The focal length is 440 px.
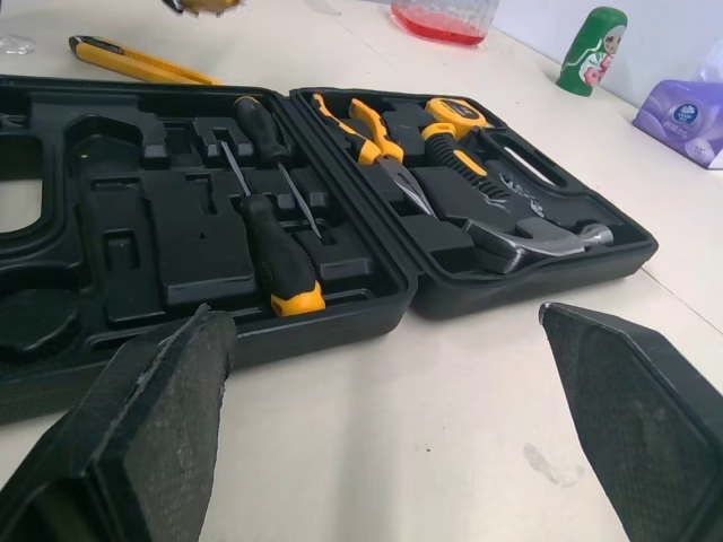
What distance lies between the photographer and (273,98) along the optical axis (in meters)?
0.331

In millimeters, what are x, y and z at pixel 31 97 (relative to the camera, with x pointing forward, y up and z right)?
(265, 105, -200)

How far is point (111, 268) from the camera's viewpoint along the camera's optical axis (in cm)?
19.8

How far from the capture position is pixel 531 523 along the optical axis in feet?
0.519

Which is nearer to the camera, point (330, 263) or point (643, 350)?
point (643, 350)

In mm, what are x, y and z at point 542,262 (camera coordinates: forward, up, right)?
(236, 5, 97)

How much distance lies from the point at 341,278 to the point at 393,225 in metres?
0.046

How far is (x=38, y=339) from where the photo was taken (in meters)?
0.155

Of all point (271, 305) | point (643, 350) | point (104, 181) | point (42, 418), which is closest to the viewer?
point (643, 350)

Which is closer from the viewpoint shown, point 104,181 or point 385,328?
point 385,328

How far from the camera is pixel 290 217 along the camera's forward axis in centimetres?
24.1

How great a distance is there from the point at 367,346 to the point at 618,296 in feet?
0.590

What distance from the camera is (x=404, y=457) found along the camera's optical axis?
16.7cm

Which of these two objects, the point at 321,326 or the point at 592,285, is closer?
the point at 321,326

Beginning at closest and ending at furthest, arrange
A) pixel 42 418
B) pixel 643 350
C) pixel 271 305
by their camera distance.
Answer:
pixel 643 350
pixel 42 418
pixel 271 305

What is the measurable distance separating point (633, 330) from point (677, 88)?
0.644m

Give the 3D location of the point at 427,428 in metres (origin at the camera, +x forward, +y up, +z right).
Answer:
(0.179, -0.063, 0.027)

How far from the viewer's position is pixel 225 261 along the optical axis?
7.88 inches

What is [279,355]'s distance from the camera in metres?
0.181

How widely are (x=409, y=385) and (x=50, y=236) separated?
0.536 ft

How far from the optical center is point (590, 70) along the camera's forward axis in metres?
0.635

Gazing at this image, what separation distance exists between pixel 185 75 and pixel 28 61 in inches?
4.53

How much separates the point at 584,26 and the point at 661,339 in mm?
720
